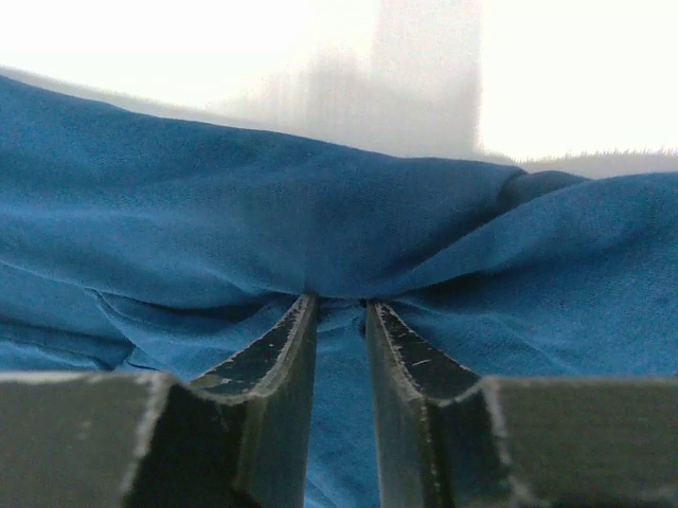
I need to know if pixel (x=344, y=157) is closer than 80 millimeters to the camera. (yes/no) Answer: no
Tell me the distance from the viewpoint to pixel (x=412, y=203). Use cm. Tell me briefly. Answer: In this image, the depth of pixel (x=412, y=203) is roughly 12.6 centimeters.
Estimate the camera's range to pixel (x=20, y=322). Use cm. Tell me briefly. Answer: The depth of pixel (x=20, y=322) is 23.7 centimeters.
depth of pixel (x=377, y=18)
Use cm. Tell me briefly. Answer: Seen from the camera, pixel (x=377, y=18) lies at a depth of 13.3 centimeters.
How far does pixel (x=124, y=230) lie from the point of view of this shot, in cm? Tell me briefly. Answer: In camera coordinates, pixel (x=124, y=230) has a depth of 16.5 centimeters.
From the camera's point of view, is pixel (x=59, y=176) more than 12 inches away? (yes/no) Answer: no
